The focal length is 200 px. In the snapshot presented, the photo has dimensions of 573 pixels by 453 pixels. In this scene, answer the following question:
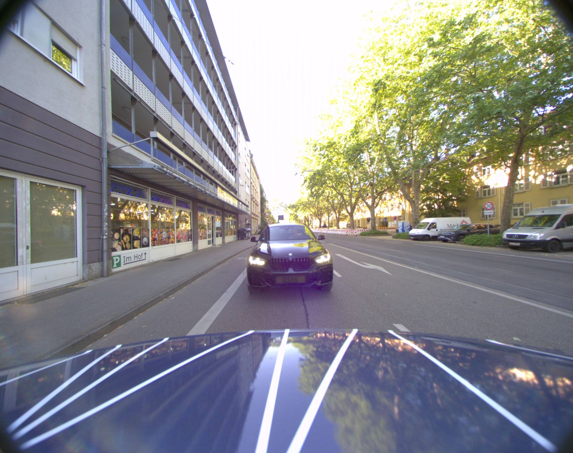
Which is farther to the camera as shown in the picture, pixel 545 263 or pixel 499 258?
pixel 499 258

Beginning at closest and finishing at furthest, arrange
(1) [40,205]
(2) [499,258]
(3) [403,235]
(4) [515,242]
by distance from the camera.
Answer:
(1) [40,205]
(2) [499,258]
(4) [515,242]
(3) [403,235]

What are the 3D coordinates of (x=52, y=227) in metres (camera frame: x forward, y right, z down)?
(4.59, -5.36, -0.03)

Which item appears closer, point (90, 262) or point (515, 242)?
point (90, 262)

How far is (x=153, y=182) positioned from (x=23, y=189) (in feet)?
10.4

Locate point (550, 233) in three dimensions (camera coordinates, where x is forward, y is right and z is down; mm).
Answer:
(10755, 14035, 226)

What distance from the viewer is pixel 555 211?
1131 cm

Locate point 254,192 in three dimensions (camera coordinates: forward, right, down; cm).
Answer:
(4320, -704, -783)

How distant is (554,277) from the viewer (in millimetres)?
6014

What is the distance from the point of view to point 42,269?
169 inches

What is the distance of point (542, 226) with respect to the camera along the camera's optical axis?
11.3 m

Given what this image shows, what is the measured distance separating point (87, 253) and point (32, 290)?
4.07ft

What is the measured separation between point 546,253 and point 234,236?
77.0ft

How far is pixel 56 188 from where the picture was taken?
15.0 ft

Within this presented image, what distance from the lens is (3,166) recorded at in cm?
366

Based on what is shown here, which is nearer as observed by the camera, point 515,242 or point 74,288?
point 74,288

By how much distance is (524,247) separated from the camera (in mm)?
11276

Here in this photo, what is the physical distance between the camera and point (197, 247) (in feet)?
40.3

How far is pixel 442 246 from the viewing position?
15.8 meters

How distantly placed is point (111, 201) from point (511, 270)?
13377 millimetres

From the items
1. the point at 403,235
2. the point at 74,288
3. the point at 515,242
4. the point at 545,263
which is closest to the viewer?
the point at 74,288

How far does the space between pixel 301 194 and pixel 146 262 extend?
66.1 meters

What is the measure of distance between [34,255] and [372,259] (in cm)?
1108
